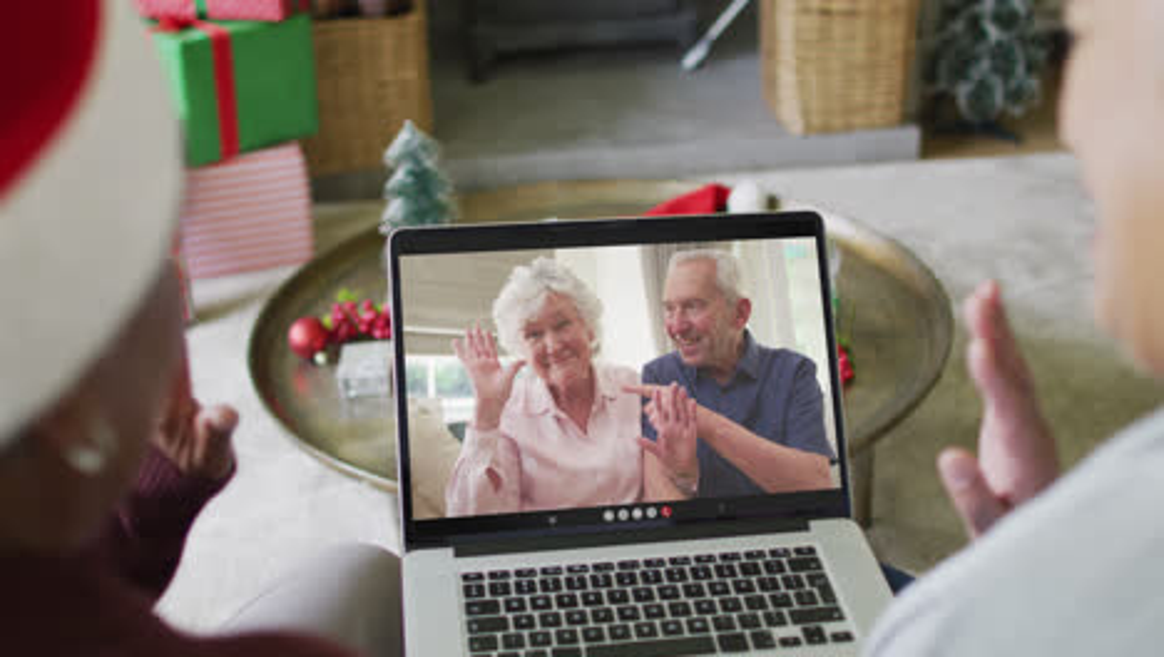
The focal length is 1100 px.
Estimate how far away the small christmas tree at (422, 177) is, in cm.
192.9
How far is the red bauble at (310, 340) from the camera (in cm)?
173.3
